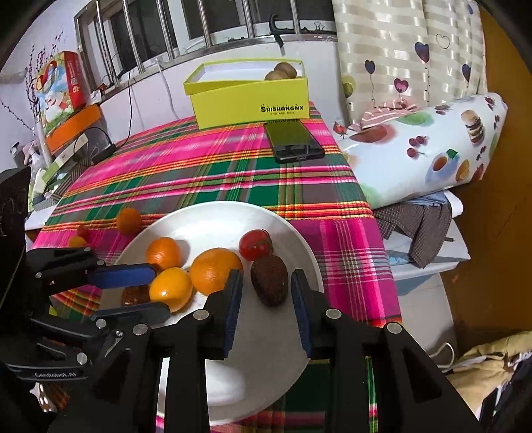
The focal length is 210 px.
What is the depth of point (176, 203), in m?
0.255
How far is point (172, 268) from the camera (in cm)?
14.7
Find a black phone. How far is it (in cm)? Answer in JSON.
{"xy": [292, 143], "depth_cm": 30.4}
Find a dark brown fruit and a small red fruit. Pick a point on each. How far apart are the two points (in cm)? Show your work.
Dark brown fruit: pixel (268, 271), depth ≈ 14.4 cm
Small red fruit: pixel (255, 244), depth ≈ 16.2 cm
Offset in the image plane ≈ 2.0 cm
Depth offset = 16.2 - 14.4 = 1.8 cm
Total distance = sqrt(offset in the image plane^2 + depth offset^2) = sqrt(2.0^2 + 1.8^2) = 2.7 cm
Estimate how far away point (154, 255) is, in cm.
15.9
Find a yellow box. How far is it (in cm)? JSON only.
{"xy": [228, 92], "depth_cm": 37.4}
